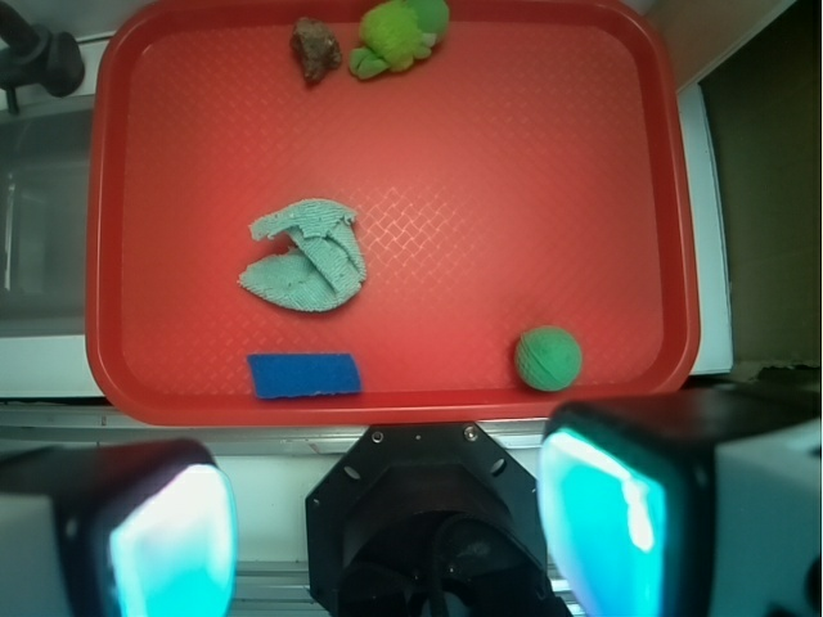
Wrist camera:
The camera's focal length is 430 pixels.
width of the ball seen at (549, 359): 4.6 centimetres
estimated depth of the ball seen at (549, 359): 29.1 centimetres
